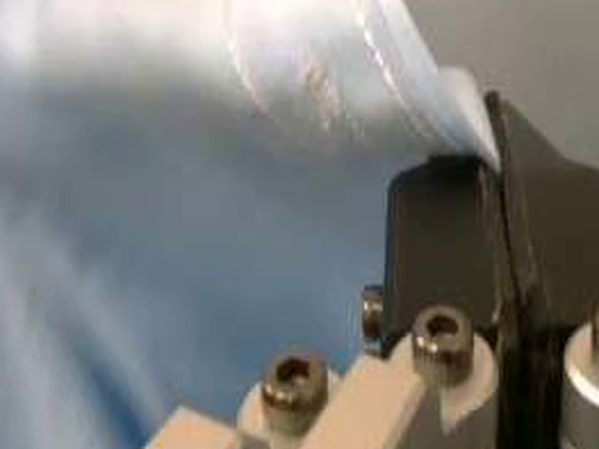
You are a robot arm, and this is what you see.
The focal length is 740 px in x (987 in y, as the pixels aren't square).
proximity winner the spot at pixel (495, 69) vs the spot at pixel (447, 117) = the spot at pixel (447, 117)
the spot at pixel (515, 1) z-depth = 529 mm
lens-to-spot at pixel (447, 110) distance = 117 mm
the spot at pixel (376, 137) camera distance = 126 mm
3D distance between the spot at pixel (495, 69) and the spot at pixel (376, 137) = 470 mm
